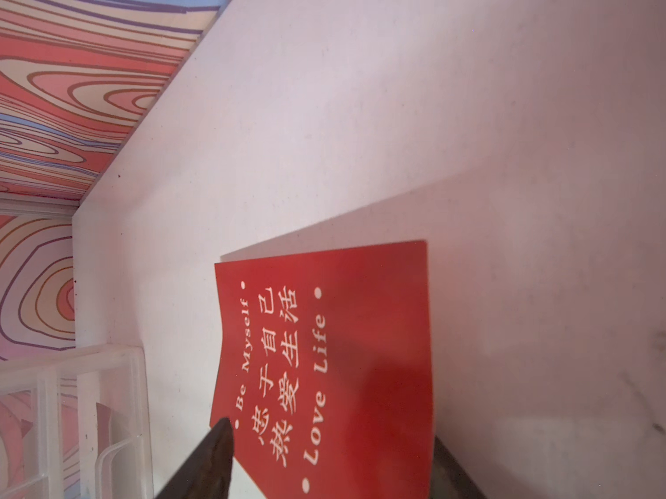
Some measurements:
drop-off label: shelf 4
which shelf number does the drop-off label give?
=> the label says shelf 4.
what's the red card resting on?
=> the red card is on a pale, whitish surface.
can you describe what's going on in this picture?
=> a red card with white chinese and english writing sits on a pale surface, with dark gripper tips at the bottom edge. there's a clear plastic container at the lower left, and panels with colorful swirly patterns along the left side.
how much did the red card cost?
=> can't tell from the photo
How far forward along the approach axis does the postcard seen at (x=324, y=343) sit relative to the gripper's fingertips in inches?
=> The postcard seen at (x=324, y=343) is 0.6 inches ahead.
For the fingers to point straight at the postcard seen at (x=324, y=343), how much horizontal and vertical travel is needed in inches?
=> The offset is 0.0 inches to the right and 0.8 inches up.
